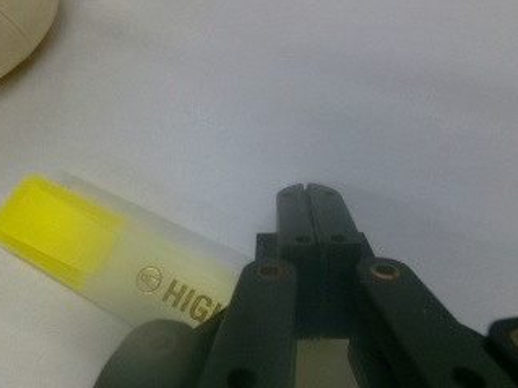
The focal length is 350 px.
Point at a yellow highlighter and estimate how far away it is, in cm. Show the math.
Pixel: (151, 278)
Edge pixels: (92, 299), (126, 220)
Size in pixels = sqrt((126 - 92)^2 + (299 - 220)^2) = 86 px
Actual size: about 2.4 cm
Depth = focal length * actual size / size in pixels = 350 * 2.4 / 86 = 9.8 cm
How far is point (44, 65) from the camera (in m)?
0.149
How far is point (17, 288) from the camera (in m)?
0.112
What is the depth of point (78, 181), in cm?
12.6
